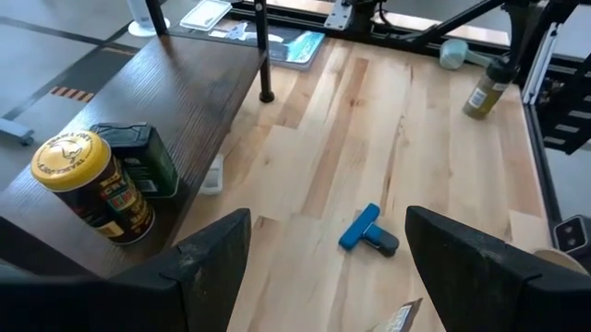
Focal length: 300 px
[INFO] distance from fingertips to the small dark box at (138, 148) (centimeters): 21.1
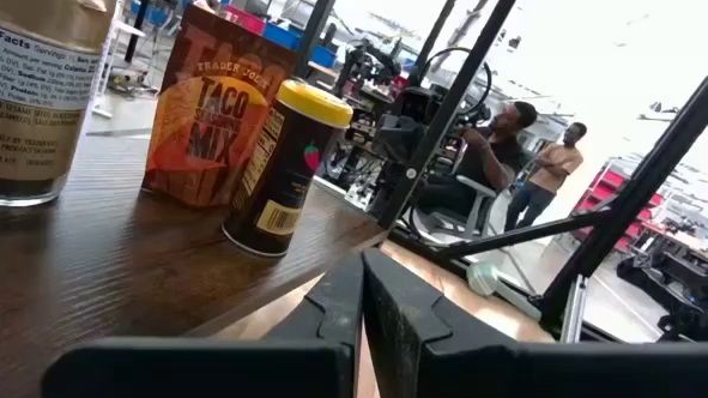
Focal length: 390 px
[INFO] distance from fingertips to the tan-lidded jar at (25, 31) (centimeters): 17.7
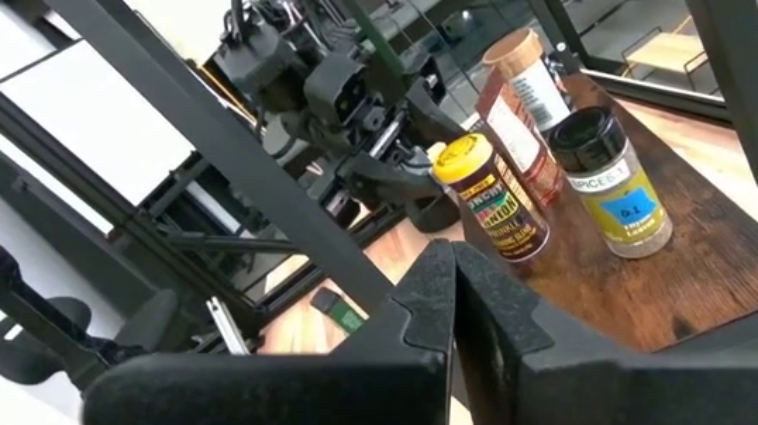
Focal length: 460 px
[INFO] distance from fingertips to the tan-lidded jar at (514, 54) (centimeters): 38.7
